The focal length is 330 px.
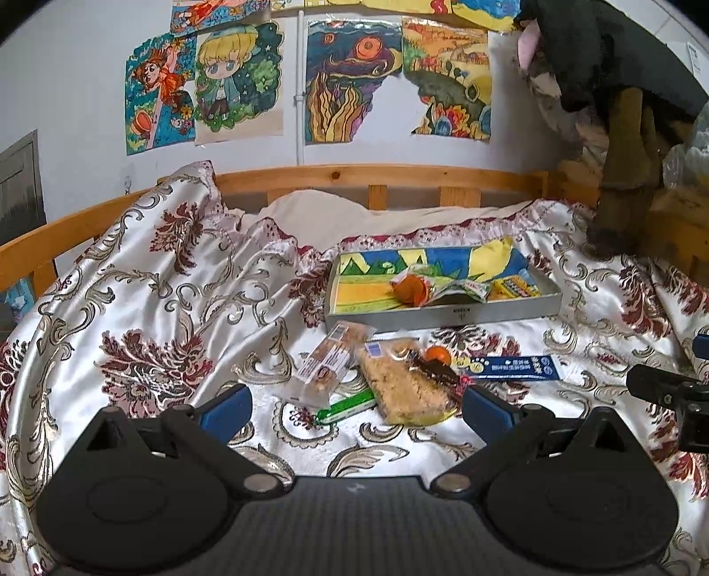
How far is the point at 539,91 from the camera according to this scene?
620 millimetres

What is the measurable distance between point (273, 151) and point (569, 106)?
72.2 cm

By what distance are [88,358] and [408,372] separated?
331mm

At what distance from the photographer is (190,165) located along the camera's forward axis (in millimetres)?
643

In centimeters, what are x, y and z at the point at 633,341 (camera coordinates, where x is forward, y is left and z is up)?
(35.2, -40.1, -4.9)

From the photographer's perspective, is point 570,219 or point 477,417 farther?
point 570,219

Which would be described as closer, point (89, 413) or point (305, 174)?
point (89, 413)

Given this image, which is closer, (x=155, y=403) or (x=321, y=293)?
(x=155, y=403)

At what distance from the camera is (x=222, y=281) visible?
51.4 centimetres

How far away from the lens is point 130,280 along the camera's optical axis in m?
0.36

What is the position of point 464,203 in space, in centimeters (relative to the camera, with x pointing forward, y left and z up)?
(81.3, -28.3, 28.0)

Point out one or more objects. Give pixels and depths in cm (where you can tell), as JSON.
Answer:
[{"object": "wall", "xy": [291, 87], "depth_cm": 70.7}, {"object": "yellow box", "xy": [516, 287], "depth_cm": 48.9}, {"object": "clear-wrapped biscuit pack", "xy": [328, 366]}, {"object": "floral satin bedspread", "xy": [155, 310], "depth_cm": 37.8}, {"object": "blue strip pack", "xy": [514, 368], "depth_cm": 35.6}, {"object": "crumbly bar", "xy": [403, 386], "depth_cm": 31.8}]

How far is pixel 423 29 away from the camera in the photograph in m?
0.64

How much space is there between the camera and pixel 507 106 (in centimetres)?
74.5

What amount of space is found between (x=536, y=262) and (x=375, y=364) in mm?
450

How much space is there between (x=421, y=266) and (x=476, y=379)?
318mm

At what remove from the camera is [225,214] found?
65.0cm

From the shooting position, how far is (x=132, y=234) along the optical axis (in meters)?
0.42
